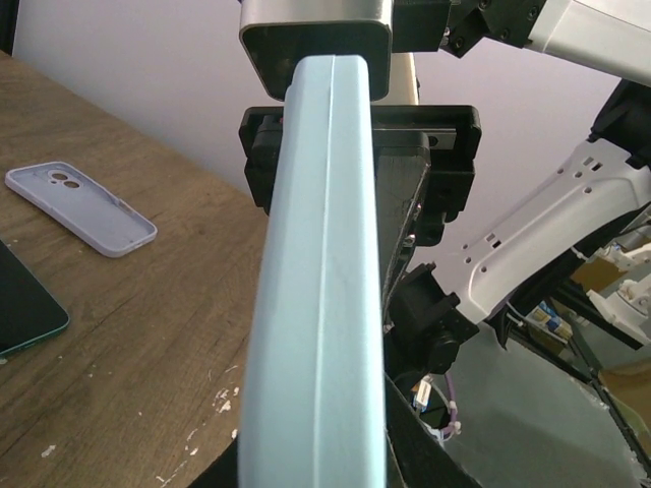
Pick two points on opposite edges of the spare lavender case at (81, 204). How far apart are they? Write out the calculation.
Physical span: about 15.6 cm
Edge pixels: (27, 166), (139, 246)
Span in pixels = sqrt((139 - 27)^2 + (246 - 166)^2) = 138 px
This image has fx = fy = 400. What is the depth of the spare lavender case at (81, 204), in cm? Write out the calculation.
Distance = focal length * physical span / span in pixels = 400 * 15.6 / 138 = 45.2 cm
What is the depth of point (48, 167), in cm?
46.1
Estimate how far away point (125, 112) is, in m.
0.704
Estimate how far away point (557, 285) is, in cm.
67.7
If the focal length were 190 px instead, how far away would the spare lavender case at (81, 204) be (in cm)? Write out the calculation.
Distance = focal length * physical span / span in pixels = 190 * 15.6 / 138 = 21.5 cm
